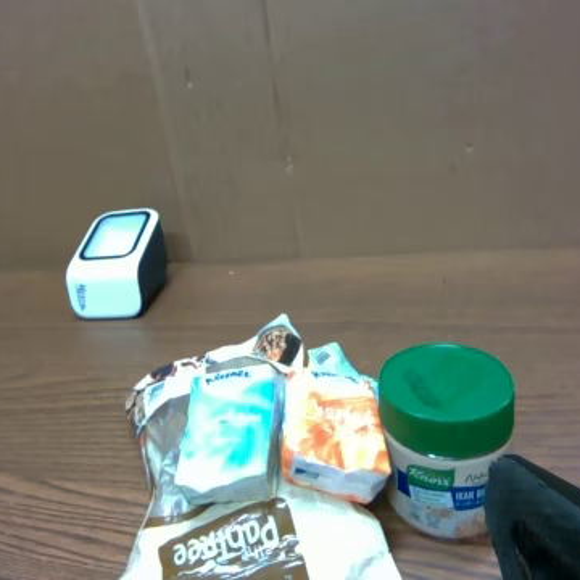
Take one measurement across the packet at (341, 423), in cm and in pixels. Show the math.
Physical span ≈ 4.9 cm
Edge pixels: (285, 423), (379, 423)
Apparent span = 379 − 285 = 94 px
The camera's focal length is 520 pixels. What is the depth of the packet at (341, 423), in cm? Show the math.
Depth = focal length × physical span / apparent span = 520 × 4.9 / 94 = 27.1 cm
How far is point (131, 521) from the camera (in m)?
0.32
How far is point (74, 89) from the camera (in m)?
0.64
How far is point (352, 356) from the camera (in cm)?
44.0
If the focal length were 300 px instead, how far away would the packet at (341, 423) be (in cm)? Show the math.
Depth = focal length × physical span / apparent span = 300 × 4.9 / 94 = 15.6 cm
